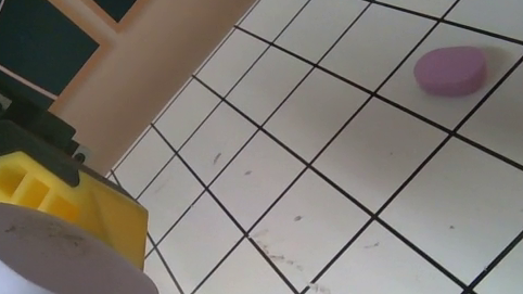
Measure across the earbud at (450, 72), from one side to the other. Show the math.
Actual size ≈ 4.5 cm
Edge pixels: (450, 47), (450, 97)
Size in pixels = 97 - 47 = 50 px
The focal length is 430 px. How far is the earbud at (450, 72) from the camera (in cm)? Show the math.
Distance = focal length · actual size / size in pixels = 430 · 4.5 / 50 = 38.7 cm
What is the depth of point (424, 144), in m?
0.39
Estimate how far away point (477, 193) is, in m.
0.34
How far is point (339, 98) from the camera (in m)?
0.47
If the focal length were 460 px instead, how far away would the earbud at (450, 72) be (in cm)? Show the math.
Distance = focal length · actual size / size in pixels = 460 · 4.5 / 50 = 41.4 cm
